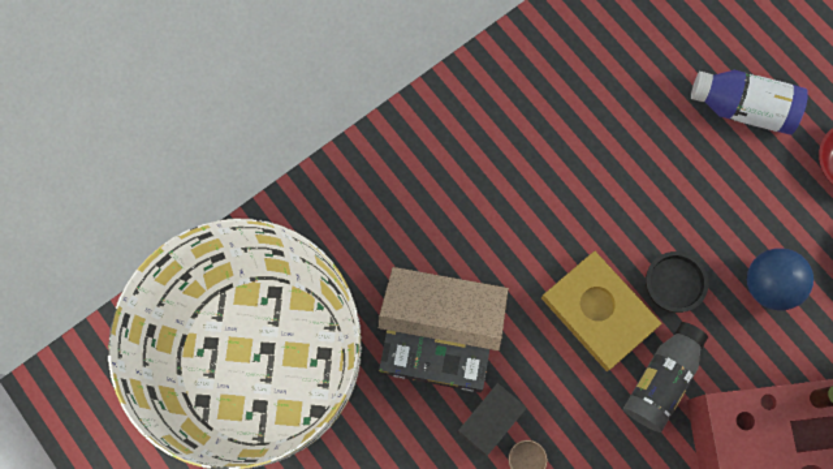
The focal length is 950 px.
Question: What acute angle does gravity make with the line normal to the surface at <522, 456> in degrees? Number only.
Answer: 0

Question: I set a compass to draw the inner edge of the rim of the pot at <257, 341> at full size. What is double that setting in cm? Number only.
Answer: 22

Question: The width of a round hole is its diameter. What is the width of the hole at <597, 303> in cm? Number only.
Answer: 4

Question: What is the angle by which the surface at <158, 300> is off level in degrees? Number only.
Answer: 81

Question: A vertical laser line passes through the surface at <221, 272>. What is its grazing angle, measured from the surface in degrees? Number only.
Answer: 18

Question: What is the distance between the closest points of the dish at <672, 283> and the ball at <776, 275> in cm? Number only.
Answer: 4

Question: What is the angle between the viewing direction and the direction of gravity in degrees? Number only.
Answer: 14

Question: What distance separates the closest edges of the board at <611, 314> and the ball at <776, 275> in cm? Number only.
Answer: 9

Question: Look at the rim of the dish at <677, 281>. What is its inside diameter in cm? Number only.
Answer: 5

